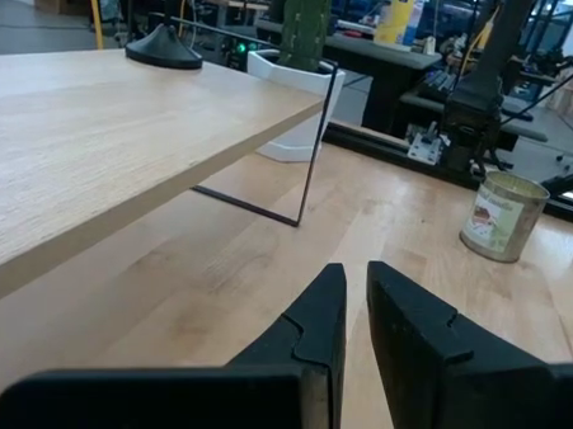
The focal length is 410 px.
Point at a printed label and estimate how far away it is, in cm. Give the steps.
Position in the image: (496, 213)
Edge pixels: (480, 244), (501, 198)
Span in the image = √((501 - 480)² + (244 - 198)²) = 51 px
Actual span ≈ 6.1 cm
Depth = focal length · actual span / span in the image = 410 · 6.1 / 51 = 49.0 cm
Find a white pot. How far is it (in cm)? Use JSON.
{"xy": [290, 149], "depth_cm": 61.9}
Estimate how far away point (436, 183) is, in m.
0.689
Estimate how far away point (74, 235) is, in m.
0.136
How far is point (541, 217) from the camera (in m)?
0.659
